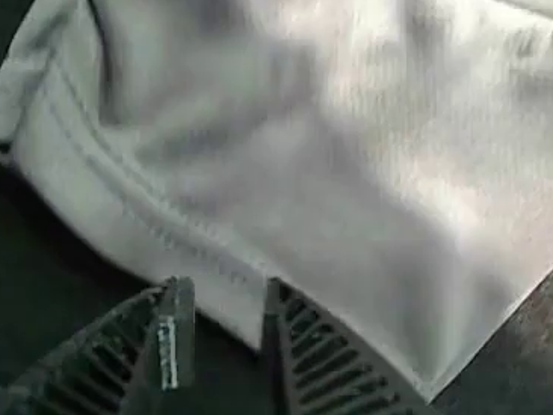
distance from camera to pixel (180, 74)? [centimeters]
14
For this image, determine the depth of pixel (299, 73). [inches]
6
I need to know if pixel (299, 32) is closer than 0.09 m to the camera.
no
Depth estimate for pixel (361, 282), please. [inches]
6
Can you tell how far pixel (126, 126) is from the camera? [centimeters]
15
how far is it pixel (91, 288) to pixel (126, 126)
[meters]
0.05
